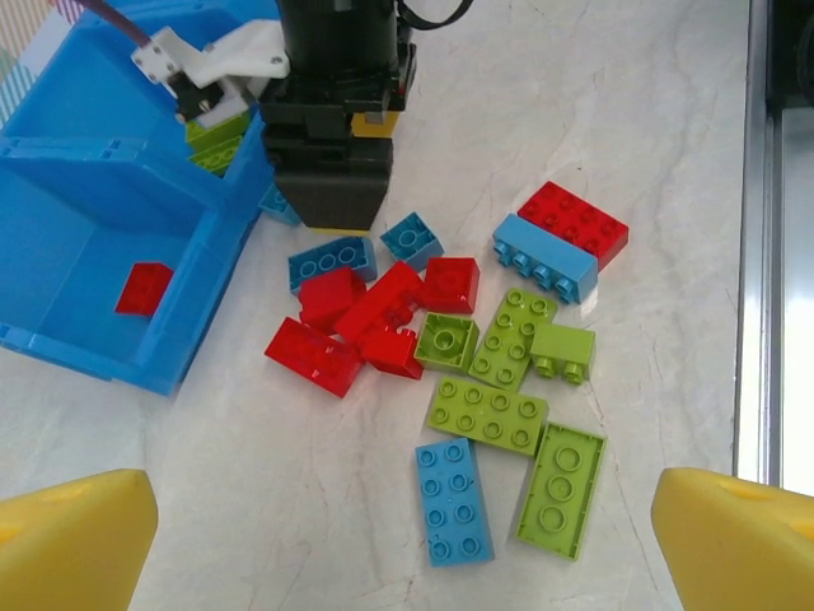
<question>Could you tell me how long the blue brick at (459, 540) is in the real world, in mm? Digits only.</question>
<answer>62</answer>
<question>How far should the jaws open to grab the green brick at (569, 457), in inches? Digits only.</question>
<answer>1.2</answer>
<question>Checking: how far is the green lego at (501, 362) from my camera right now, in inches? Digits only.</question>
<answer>11.9</answer>
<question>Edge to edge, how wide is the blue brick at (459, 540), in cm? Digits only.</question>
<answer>3.4</answer>
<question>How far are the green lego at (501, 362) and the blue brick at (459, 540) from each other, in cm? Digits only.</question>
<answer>10.3</answer>
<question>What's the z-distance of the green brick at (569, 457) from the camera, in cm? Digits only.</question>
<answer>26.9</answer>
